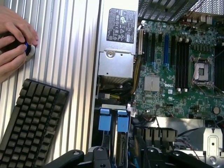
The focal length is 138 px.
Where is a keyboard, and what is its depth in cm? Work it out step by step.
Pixel: (31, 122)
Endpoints: (9, 120), (53, 136)
Apparent size = √((53 - 9)² + (136 - 120)²) = 47 px
Actual size ≈ 11.8 cm
Distance from the camera = focal length × actual size / apparent size = 138 × 11.8 / 47 = 34.6 cm
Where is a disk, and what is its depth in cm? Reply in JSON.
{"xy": [122, 126], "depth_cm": 24.8}
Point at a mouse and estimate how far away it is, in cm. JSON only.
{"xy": [28, 49], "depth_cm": 37.8}
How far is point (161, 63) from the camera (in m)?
0.405
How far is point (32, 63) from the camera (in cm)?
40.0
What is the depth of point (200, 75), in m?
0.409
